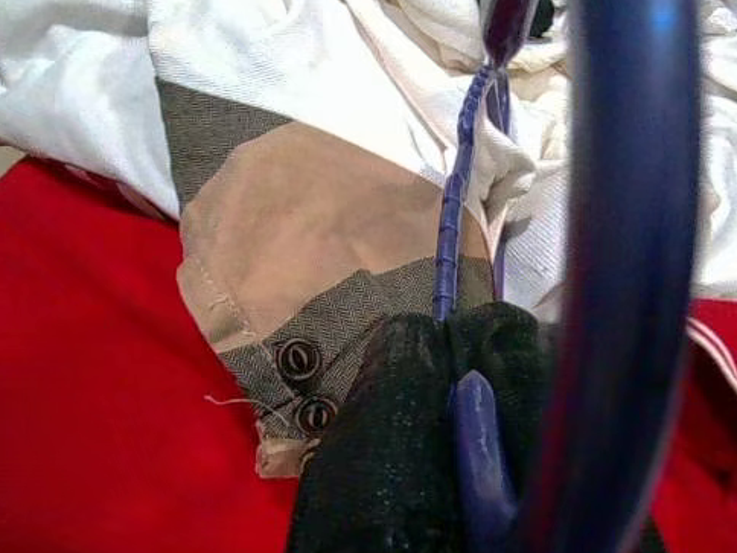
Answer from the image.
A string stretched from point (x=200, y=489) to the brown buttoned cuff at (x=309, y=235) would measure 0.066 meters.
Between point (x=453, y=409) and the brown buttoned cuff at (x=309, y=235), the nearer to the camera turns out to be point (x=453, y=409).
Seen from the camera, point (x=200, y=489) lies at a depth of 0.145 meters.
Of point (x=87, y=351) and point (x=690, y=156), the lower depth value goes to point (x=690, y=156).
